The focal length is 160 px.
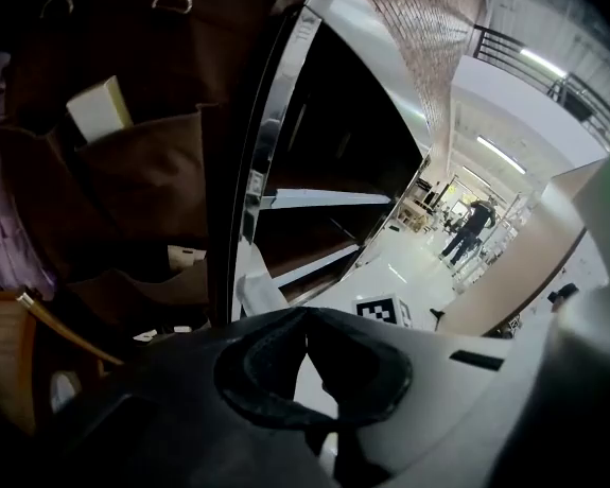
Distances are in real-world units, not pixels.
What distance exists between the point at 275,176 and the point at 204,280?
240 mm

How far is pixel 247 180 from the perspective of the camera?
6.69 inches

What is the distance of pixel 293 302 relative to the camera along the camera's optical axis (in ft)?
2.67

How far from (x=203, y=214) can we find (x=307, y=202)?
195 millimetres

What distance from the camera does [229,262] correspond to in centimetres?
25.2

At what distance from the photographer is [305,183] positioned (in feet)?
1.14

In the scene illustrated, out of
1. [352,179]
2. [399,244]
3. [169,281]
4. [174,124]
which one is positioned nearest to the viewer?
[174,124]

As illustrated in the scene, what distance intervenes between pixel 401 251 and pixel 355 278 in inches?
52.06

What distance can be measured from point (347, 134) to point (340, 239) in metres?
0.60

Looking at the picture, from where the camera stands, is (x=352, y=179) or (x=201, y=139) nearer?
(x=201, y=139)

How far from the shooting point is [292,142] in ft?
1.99

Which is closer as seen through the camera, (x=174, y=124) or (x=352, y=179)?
(x=174, y=124)

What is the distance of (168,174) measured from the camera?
94 millimetres

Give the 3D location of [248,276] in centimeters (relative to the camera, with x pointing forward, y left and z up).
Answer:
(42.6, 15.5, -9.0)

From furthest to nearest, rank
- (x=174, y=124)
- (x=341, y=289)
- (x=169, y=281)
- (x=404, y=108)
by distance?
(x=341, y=289) → (x=404, y=108) → (x=169, y=281) → (x=174, y=124)

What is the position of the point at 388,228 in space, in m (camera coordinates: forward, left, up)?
(2.754, -1.551, 0.272)

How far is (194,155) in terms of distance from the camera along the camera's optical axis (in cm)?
10.5

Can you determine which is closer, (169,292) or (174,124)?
(174,124)

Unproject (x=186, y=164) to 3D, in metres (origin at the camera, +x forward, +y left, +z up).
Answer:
(0.104, 0.098, 0.063)

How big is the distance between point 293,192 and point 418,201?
3711mm

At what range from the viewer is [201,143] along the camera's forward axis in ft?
0.34

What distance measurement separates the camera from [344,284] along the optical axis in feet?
4.43

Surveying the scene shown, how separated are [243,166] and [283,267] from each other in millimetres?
416
